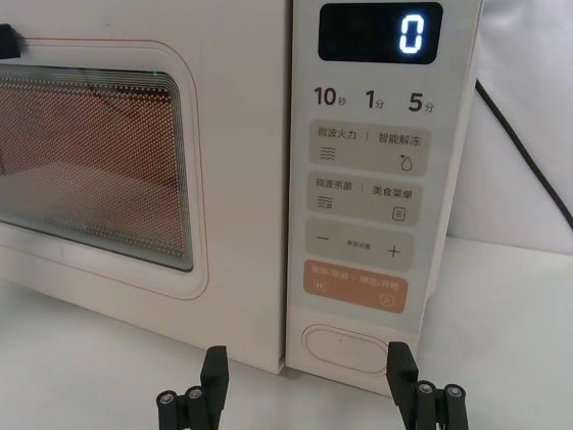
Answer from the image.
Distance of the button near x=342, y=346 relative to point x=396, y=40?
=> Roughly 172 millimetres.
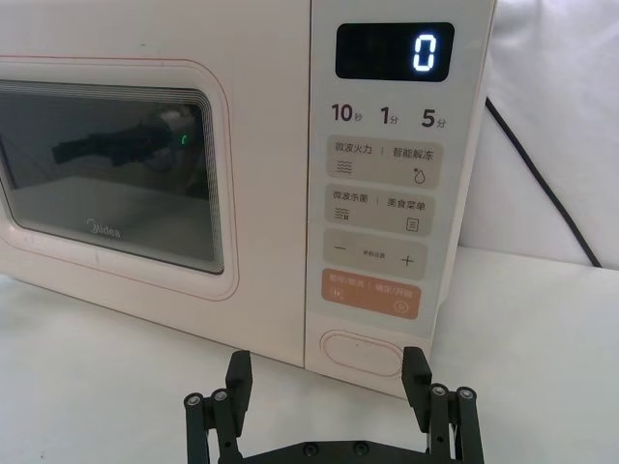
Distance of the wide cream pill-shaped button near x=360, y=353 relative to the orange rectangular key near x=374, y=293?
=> Roughly 48 millimetres.
